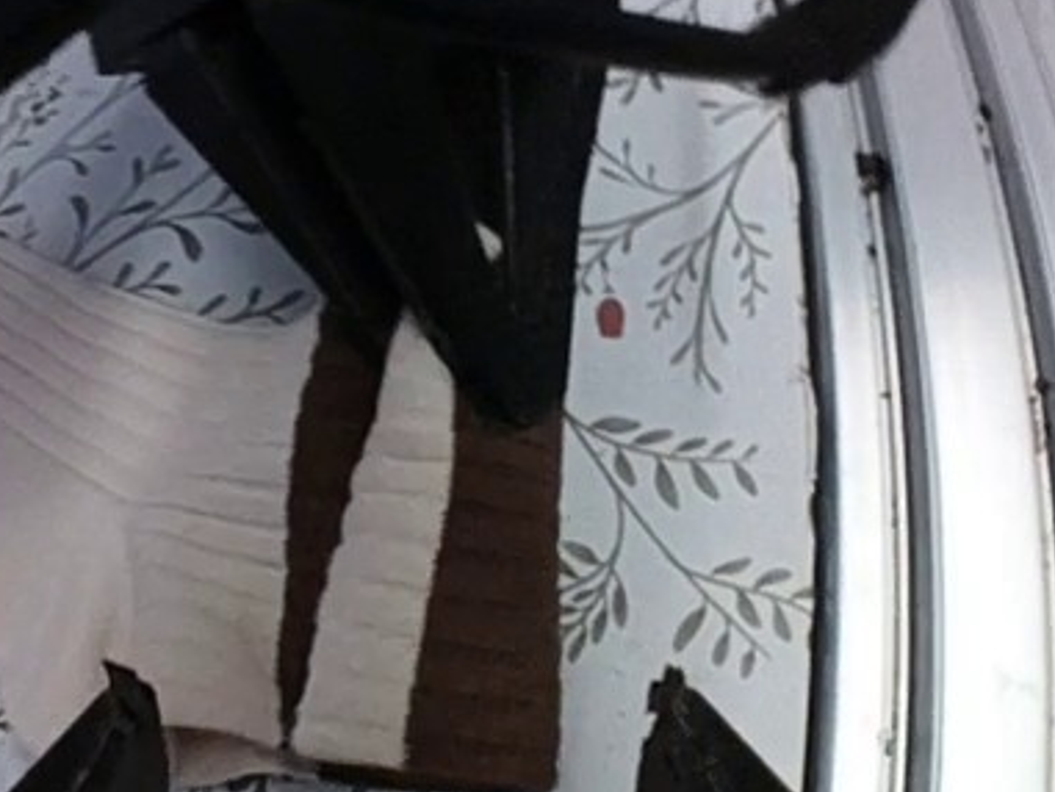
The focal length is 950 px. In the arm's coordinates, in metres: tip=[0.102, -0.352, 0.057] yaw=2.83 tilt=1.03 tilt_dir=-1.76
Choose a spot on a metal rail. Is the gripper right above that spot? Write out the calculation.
Metal rail: pixel (904, 438)
Going straight down, the gripper lands at: (438, 747)
Offset right in the picture ≈ 0.080 m
Offset up in the picture ≈ 0.046 m
Picture right, in the arm's axes = (cos(yaw), sin(yaw)) = (cos(2.83), sin(2.83)) = (-0.952, 0.307)
Picture up, in the arm's axes = (-sin(yaw), cos(yaw)) = (-0.307, -0.952)
Move = offset right * picture right + offset up * picture up = 0.080 * (-0.952, 0.307) + 0.046 * (-0.307, -0.952) = (-0.090, -0.019) m
New position = tip + move = (0.102, -0.352) + (-0.090, -0.019) = (0.012, -0.371) m
Length of the move = sqrt((-0.090)^2 + (-0.019)^2) = 0.092 m
Lined up (within 0.02 m)? 0.092 >= 0.02, so no
